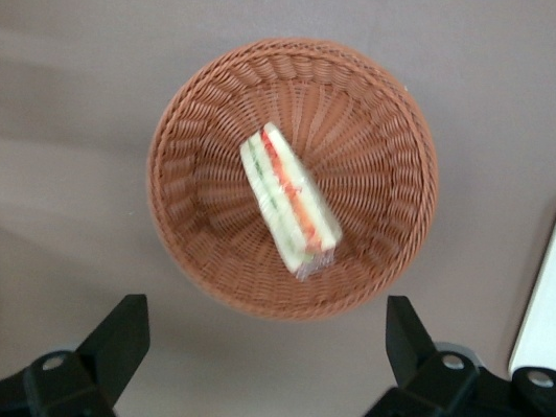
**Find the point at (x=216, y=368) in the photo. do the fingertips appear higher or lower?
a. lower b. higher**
b

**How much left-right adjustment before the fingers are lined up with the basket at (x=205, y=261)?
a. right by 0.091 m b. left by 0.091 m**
b

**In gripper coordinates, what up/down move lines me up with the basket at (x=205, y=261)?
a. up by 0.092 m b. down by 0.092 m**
b

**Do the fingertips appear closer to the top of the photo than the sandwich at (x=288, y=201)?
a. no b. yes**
a

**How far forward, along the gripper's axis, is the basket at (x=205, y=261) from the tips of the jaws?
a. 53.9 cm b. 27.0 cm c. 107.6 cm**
b

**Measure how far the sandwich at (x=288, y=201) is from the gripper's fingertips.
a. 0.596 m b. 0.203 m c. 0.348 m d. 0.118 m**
b

